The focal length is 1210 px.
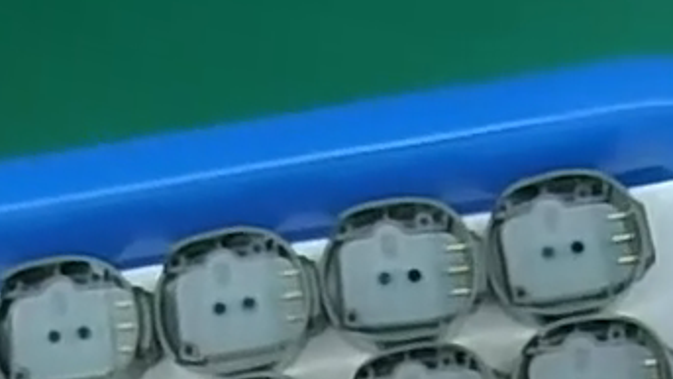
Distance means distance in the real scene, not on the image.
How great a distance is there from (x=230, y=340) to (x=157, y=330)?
0.013m

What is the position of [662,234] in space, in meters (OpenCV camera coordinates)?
(0.059, 0.008, 0.216)

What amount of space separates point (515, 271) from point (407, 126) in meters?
0.032

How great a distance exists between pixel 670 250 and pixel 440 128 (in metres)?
0.048

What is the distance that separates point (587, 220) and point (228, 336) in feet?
0.220

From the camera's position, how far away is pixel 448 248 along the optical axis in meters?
0.213

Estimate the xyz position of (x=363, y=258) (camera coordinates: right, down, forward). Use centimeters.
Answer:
(0.5, 1.2, 21.3)

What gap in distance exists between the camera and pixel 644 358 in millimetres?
206

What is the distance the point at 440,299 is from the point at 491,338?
11mm

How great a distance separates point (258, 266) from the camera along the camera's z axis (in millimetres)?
215

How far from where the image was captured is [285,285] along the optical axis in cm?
21.3

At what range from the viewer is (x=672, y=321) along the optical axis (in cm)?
21.3

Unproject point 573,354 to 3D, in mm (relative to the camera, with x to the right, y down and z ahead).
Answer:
(41, 29, 207)

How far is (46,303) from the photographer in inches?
8.45

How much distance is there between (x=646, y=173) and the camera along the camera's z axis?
22.1 cm

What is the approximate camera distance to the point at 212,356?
0.212 meters

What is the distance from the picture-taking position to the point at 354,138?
0.694ft
